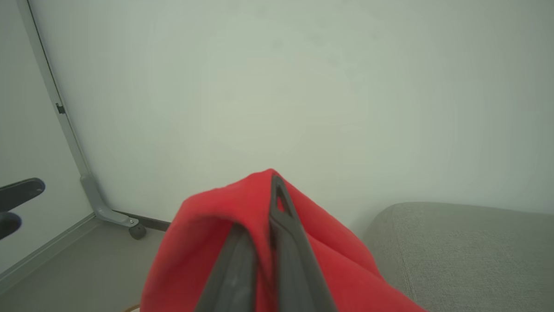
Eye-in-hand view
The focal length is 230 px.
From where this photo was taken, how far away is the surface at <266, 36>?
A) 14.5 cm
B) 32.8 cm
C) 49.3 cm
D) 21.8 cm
C
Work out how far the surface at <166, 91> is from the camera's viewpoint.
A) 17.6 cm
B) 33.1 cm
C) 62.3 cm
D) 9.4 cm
C
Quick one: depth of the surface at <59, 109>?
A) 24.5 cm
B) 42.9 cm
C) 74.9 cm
C
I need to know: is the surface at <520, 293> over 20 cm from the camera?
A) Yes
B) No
A
